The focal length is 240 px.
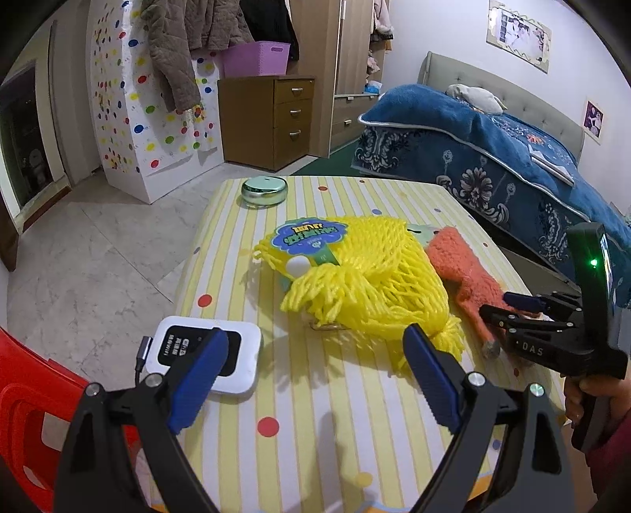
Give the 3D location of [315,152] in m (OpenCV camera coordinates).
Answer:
(0.007, -0.796, 1.562)

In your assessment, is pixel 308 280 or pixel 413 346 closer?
pixel 413 346

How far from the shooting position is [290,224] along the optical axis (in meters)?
0.220

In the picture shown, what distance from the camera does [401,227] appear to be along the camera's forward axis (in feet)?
0.742

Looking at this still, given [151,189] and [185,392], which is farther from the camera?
[151,189]

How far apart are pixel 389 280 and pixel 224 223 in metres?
0.224

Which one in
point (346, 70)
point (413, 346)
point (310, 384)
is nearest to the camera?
point (413, 346)

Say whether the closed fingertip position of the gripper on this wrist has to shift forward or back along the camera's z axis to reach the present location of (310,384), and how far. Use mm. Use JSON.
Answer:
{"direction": "forward", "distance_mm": 36}

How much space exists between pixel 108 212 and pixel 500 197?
6.141ft

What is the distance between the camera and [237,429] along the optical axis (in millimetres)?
137

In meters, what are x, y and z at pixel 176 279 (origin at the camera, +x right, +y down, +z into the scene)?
(-0.502, 0.044, 0.782)

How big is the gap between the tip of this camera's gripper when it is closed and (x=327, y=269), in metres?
0.042

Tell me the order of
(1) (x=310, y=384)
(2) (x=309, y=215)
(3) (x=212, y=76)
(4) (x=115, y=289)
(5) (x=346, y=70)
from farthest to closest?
(5) (x=346, y=70), (3) (x=212, y=76), (4) (x=115, y=289), (2) (x=309, y=215), (1) (x=310, y=384)

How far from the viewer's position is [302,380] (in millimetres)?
169

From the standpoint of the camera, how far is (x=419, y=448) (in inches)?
5.09

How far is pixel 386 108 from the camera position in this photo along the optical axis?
44.0 cm

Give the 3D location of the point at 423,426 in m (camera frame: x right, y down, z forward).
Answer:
(0.083, 0.120, 0.142)

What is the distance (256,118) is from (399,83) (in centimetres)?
172.1

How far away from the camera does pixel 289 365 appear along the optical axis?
6.98 inches

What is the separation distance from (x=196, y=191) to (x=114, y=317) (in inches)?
32.92

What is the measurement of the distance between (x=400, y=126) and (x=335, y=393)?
537 millimetres

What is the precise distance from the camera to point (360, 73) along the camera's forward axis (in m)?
1.419

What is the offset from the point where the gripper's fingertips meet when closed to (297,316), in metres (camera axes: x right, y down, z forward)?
(-0.014, 0.008, 0.080)

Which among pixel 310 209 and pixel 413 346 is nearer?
pixel 413 346

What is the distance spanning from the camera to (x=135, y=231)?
3.133ft

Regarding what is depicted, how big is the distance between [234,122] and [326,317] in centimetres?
152.1

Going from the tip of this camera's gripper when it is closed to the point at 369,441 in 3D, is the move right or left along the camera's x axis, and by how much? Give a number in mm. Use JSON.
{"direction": "right", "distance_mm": 39}
